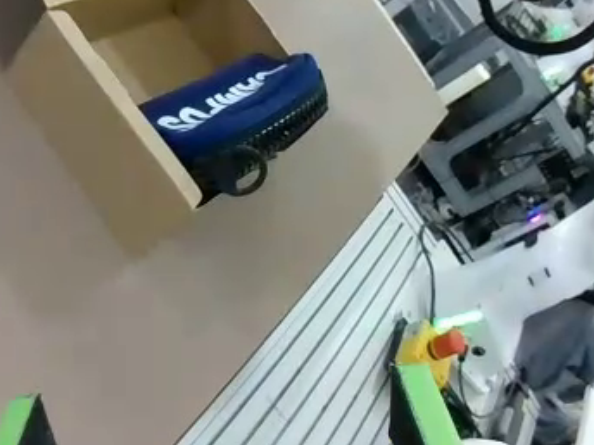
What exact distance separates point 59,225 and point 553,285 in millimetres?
699

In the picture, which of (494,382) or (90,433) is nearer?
(90,433)

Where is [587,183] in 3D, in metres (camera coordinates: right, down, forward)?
(1.242, -0.159, 2.467)

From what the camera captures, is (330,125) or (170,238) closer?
(170,238)

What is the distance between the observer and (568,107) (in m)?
2.36

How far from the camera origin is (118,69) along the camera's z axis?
54.5 cm

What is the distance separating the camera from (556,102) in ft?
7.44

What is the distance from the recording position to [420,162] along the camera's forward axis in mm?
2833

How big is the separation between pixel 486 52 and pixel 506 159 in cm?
47.0

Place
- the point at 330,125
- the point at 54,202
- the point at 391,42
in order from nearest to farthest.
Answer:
the point at 54,202, the point at 330,125, the point at 391,42

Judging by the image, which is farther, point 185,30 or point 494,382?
point 494,382

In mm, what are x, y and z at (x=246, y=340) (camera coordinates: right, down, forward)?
(-42, 101, 528)

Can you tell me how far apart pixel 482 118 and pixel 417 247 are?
1659 millimetres

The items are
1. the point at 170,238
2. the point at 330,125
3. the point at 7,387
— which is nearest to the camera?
the point at 7,387

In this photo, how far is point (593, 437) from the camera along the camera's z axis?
107.3 centimetres

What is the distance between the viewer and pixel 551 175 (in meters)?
2.52

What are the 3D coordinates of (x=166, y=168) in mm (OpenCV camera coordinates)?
(-89, -38, 422)

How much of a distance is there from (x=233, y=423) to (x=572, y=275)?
1.709 feet

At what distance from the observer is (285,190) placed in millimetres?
649

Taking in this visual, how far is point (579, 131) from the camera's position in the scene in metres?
2.32

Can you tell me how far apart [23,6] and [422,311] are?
74.0cm

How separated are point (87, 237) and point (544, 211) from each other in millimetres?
2490

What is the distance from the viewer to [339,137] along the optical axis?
0.77 meters
